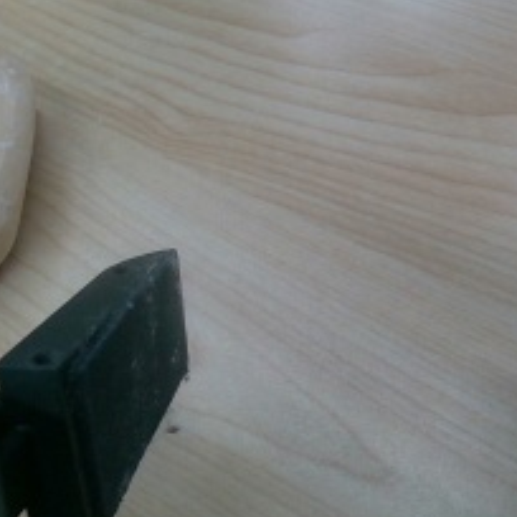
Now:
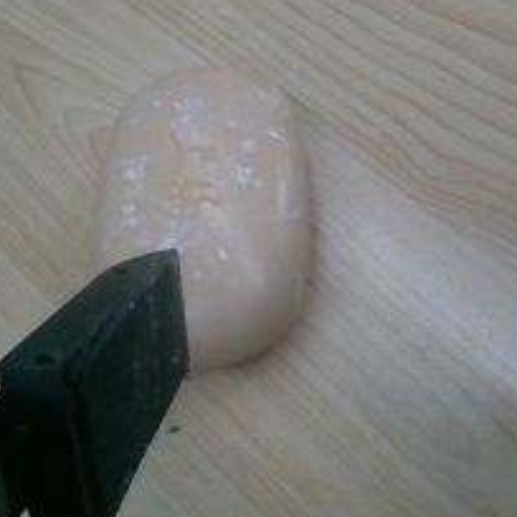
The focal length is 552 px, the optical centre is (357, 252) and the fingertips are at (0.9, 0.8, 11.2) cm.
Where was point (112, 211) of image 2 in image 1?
out of view
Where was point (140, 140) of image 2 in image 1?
out of view
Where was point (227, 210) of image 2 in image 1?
out of view
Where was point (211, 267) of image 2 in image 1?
out of view
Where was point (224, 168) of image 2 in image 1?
out of view
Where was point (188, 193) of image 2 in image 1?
out of view
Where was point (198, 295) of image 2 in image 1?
out of view
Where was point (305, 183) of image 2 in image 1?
[28, 128]
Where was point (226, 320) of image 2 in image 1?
out of view
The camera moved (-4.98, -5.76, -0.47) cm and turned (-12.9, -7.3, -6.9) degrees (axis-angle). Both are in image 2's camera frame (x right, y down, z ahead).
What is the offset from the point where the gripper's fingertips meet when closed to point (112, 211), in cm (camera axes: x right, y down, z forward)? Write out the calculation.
In image 1: out of view, so can't triangulate
Depth ≈ 13.9 cm
Right of the camera = (x − centre x) × depth ÷ focal length = (112 − 357) × 13.9 ÷ 552 = -6.2 cm
Down from the camera = (y − centre y) × depth ÷ focal length = (211 − 252) × 13.9 ÷ 552 = -1.0 cm
Offset = (right, down, depth) − fingertips = (-6.2, -1.0, 13.9) − (0.9, 0.8, 11.2) = (-7.1, -1.8, 2.7) cm
Is that point where the fingertips would close? no
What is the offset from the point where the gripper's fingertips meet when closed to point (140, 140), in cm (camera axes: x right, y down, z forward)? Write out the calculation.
In image 1: out of view, so can't triangulate
Depth ≈ 14.7 cm
Right of the camera = (x − centre x) × depth ÷ focal length = (140 − 357) × 14.7 ÷ 552 = -5.8 cm
Down from the camera = (y − centre y) × depth ÷ focal length = (140 − 252) × 14.7 ÷ 552 = -3.0 cm
Offset = (right, down, depth) − fingertips = (-5.8, -3.0, 14.7) − (0.9, 0.8, 11.2) = (-6.7, -3.8, 3.5) cm
Is that point where the fingertips would close? no
